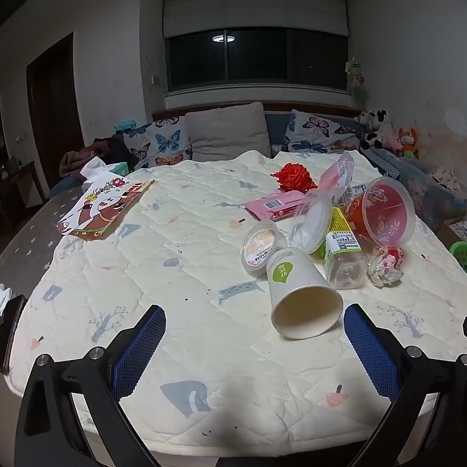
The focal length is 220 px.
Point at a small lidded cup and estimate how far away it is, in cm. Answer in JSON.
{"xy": [260, 246], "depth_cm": 28.9}
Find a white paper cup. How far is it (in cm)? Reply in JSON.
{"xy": [300, 298], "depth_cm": 19.3}
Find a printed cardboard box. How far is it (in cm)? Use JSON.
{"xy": [106, 208], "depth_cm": 43.5}
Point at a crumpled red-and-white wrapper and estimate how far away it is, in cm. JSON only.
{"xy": [384, 267], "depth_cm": 23.8}
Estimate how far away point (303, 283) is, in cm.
17.9
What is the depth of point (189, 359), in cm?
19.4
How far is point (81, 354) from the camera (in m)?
0.18
